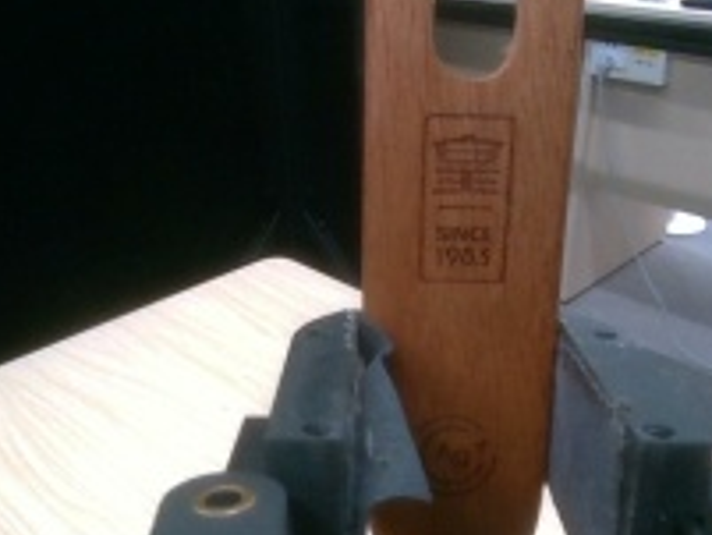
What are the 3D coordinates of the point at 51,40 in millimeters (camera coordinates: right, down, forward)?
(-436, -323, 1140)

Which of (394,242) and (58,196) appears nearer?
(394,242)

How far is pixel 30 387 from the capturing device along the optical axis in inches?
23.86

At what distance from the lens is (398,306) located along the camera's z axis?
0.095 meters

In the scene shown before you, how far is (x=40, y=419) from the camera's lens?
0.570 m

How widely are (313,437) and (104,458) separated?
0.502 metres

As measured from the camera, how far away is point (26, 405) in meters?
0.585

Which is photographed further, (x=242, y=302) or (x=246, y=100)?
(x=246, y=100)

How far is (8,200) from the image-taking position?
3.794ft

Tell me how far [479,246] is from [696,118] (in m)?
1.406

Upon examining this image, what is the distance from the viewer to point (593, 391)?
0.272 feet

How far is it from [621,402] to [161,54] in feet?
4.216

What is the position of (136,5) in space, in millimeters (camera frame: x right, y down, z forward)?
(-334, -398, 1215)

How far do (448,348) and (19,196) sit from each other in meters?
1.192

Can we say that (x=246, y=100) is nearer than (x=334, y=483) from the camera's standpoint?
No

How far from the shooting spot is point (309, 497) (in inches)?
2.87

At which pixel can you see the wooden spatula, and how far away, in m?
(465, 271), 0.095 m

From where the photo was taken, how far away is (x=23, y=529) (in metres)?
0.474
